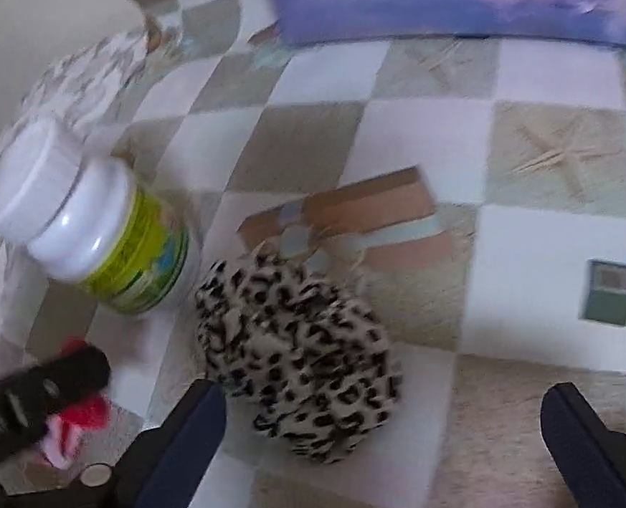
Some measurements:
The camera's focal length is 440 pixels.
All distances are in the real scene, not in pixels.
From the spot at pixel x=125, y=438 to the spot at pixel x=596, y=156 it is 25.7 cm.
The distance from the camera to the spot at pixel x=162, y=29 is 35.9 cm.
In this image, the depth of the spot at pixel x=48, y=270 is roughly 16.7 cm.
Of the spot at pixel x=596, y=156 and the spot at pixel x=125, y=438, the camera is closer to the spot at pixel x=596, y=156.
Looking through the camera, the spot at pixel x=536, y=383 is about 13.4 cm away.
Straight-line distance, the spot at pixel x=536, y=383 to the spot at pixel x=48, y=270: 19.9 cm.
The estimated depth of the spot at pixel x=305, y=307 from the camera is 15.4 cm.
